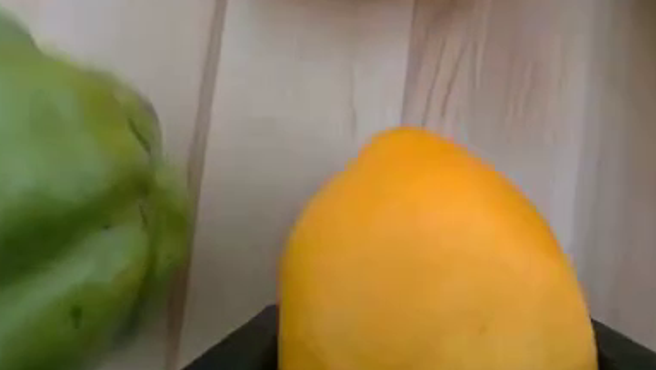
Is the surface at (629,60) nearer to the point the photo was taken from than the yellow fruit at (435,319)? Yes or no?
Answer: no
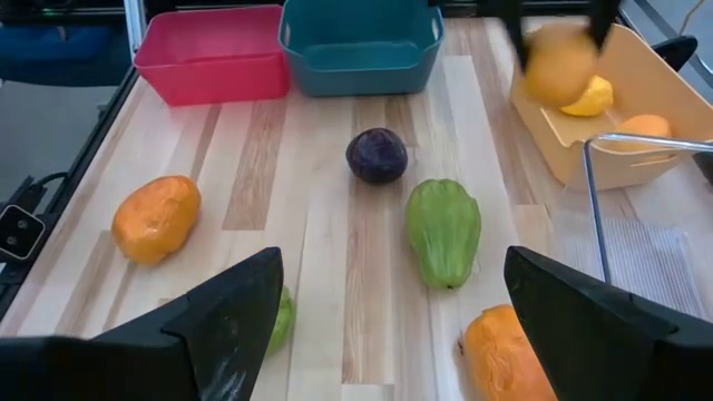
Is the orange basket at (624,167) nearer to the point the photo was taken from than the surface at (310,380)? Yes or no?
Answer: no
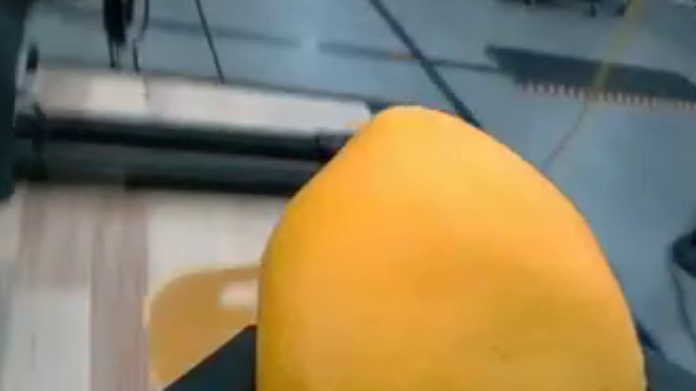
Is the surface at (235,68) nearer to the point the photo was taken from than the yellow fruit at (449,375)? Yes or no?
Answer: no
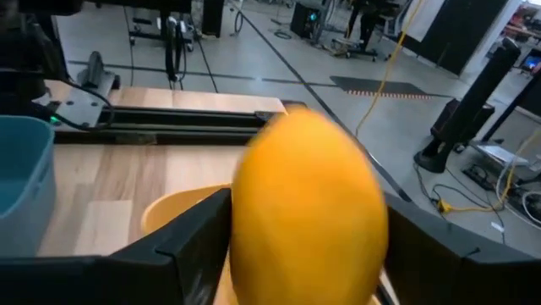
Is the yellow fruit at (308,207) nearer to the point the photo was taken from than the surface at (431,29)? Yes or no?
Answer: yes
